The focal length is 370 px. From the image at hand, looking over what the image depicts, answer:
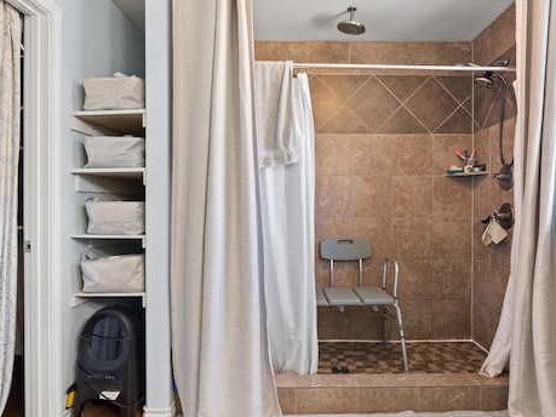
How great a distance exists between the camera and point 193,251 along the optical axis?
1665mm

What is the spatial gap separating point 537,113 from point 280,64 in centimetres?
128

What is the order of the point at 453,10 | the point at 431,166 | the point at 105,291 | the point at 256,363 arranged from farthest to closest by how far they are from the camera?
the point at 431,166, the point at 453,10, the point at 105,291, the point at 256,363

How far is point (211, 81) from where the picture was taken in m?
1.71

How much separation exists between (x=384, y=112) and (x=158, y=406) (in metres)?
2.39

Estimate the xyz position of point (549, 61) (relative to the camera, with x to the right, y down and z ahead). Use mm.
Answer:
(1202, -650, 1599)

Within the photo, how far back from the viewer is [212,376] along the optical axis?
5.10 ft

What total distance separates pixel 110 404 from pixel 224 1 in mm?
2071

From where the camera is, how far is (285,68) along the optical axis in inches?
80.9

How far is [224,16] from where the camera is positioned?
5.56ft

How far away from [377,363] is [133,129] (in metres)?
2.04

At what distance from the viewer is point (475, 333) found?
2.63 m

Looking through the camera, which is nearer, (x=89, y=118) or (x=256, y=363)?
(x=256, y=363)

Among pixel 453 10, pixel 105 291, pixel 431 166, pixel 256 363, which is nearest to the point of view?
pixel 256 363

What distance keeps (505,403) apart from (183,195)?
191cm

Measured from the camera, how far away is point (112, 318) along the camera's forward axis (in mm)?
1820

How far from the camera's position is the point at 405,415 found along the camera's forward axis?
1.77 m

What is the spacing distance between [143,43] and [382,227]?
218 centimetres

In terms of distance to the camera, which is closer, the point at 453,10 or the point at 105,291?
the point at 105,291

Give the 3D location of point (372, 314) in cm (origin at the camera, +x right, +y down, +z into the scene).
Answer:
(72, 80, 273)

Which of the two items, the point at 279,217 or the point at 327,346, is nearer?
the point at 279,217

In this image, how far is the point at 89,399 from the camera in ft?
5.78

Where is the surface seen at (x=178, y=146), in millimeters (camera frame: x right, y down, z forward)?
(-454, -285, 1746)
